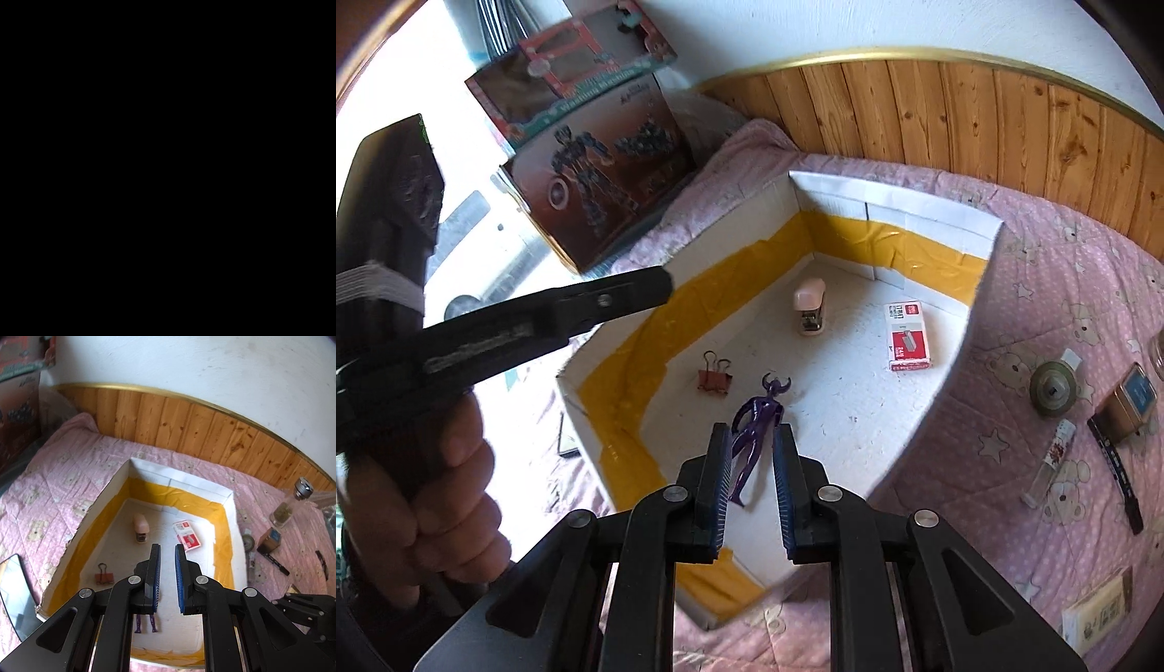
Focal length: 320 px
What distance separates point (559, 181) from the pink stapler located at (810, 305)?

61.1 cm

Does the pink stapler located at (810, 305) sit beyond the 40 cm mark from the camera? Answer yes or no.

no

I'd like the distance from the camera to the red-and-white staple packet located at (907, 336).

25.1 cm

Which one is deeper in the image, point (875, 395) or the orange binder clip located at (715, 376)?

the orange binder clip located at (715, 376)

